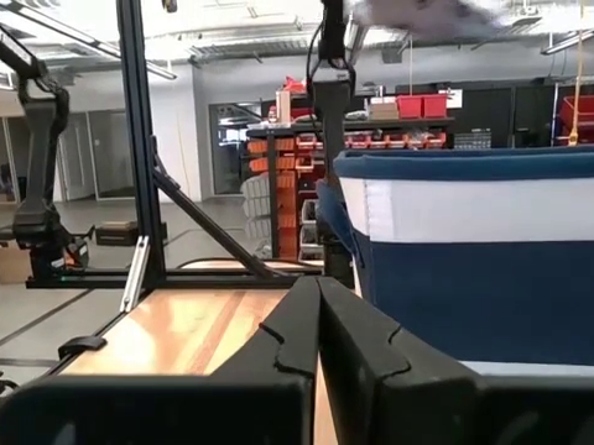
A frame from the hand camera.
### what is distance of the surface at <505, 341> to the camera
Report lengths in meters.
0.19 meters from the camera.

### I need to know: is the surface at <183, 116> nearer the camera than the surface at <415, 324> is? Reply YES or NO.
NO

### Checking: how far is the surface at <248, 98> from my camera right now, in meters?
Maybe 5.12 meters.

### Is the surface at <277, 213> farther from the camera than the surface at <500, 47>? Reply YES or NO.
NO

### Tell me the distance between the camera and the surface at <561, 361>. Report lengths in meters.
The depth is 0.19 meters.

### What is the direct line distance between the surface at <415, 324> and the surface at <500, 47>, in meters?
It's about 5.16 meters.

